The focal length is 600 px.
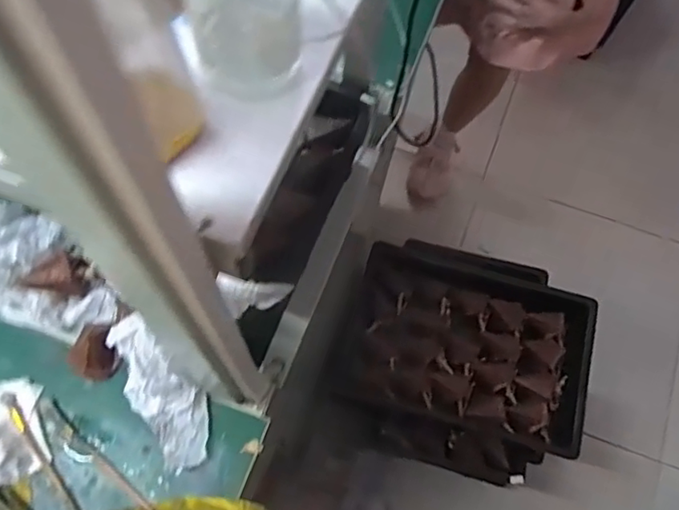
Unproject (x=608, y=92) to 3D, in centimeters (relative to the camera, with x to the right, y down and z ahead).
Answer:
(76.6, -45.9, 171.0)

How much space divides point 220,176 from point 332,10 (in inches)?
5.72

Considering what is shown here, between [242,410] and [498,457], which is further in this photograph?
[498,457]

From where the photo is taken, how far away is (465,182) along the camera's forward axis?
5.209 ft

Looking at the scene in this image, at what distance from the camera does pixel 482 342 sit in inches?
44.69

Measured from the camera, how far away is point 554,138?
1668 millimetres

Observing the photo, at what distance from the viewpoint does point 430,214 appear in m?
1.572

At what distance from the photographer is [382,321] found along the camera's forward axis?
3.735ft

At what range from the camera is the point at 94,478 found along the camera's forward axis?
0.641m

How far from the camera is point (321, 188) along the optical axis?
762 mm

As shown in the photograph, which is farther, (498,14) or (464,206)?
(464,206)

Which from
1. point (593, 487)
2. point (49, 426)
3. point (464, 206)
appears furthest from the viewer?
point (464, 206)

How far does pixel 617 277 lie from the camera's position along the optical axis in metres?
1.494

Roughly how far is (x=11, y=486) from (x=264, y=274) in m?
0.352

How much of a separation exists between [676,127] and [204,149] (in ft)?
5.437

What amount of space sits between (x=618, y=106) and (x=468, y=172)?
1.639 ft

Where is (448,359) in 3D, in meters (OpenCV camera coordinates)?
(0.206, 0.197, 1.117)

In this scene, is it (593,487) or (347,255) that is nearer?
(347,255)

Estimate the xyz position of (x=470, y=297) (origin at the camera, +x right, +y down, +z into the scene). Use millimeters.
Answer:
(255, 84, 1159)

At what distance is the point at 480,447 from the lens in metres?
1.069

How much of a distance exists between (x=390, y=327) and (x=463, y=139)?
0.685 m

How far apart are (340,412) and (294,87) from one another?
980 millimetres

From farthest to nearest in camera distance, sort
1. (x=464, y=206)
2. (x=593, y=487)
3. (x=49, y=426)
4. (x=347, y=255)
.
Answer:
(x=464, y=206)
(x=593, y=487)
(x=347, y=255)
(x=49, y=426)
